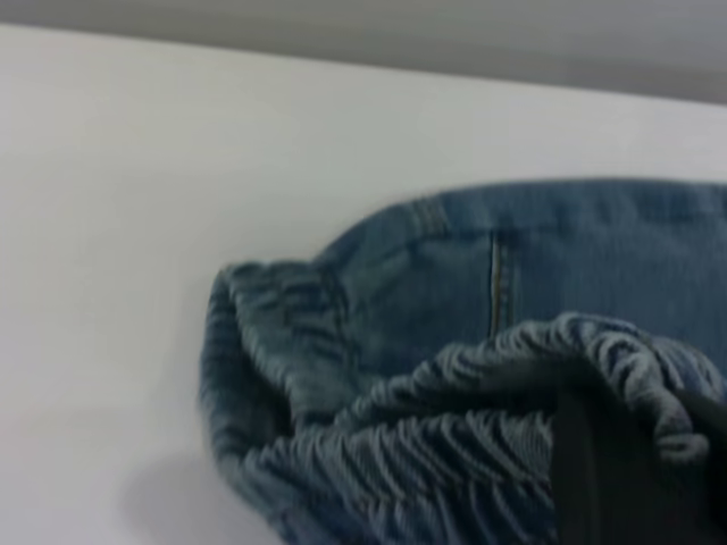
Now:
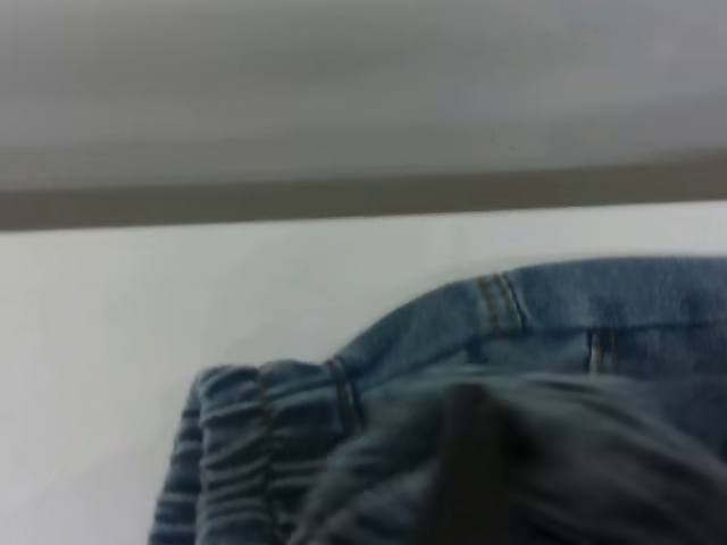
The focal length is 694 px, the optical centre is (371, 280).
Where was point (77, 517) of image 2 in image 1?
[182, 227]
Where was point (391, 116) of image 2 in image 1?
[405, 26]
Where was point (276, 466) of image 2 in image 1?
on the gripper
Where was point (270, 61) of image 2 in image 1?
out of view
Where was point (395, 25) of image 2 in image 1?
out of view
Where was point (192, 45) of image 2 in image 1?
out of view
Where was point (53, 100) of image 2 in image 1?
out of view
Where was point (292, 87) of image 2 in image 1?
out of view
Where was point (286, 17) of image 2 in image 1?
out of view
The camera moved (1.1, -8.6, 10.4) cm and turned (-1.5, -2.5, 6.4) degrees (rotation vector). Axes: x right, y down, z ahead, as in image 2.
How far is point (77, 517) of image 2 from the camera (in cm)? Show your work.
Match in image 1: (182, 227)
Lens distortion: small
With the camera's turn undone = (182, 227) rotated by (1.5, 2.5, -6.4) degrees = (208, 229)
Shift in y = 229 - 517 = -288 px
Pixels from centre = 229 - 280 = -51 px
Depth = (focal length · move down - pixels from centre · move ahead) / shift = (694 · (-8.6) - (-51) · 10.4) / (-288) = (-5968.4 - (-530.4)) / (-288) = -5438 / (-288) = 18.9 cm
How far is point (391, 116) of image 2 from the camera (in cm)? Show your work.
Match in image 1: (405, 26)
Lens distortion: small
With the camera's turn undone = (405, 26) rotated by (1.5, 2.5, -6.4) degrees = (406, 1)
Shift in y = 1 - 116 = -115 px
Pixels from centre = 1 - 280 = -279 px
Depth = (focal length · move down - pixels from centre · move ahead) / shift = (694 · (-8.6) - (-279) · 10.4) / (-115) = (-5968.4 - (-2901.6)) / (-115) = -3066.8 / (-115) = 26.7 cm
